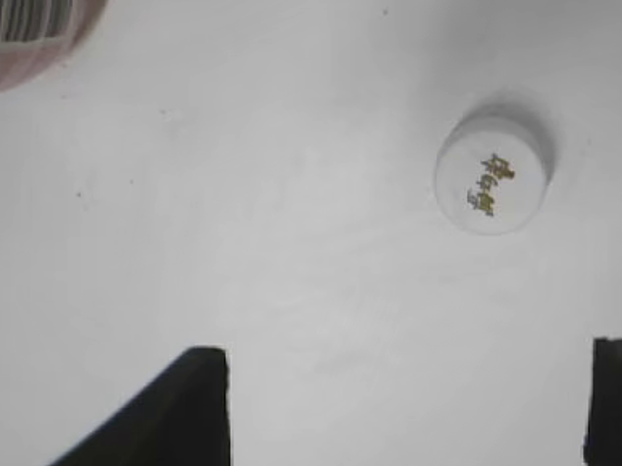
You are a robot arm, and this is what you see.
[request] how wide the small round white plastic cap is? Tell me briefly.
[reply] About 0.025 m across.
